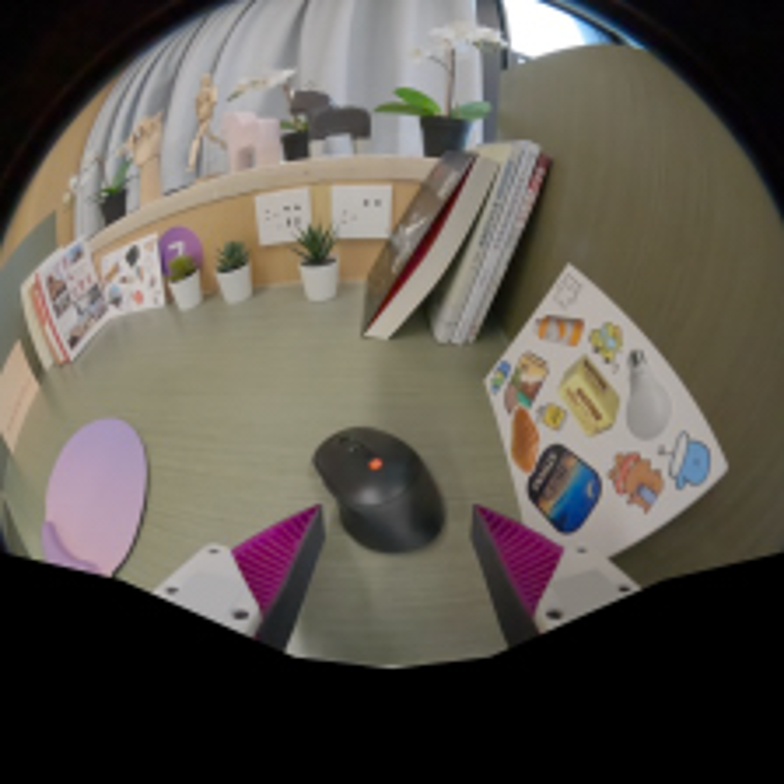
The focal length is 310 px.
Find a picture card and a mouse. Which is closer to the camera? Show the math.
Picture card: pixel (603, 439), depth ≈ 15.8 cm
Mouse: pixel (386, 498), depth ≈ 18.3 cm
Compare the depths: 15.8 < 18.3
Answer: picture card
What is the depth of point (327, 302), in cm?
43.0
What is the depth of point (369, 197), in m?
0.39
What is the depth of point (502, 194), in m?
0.24
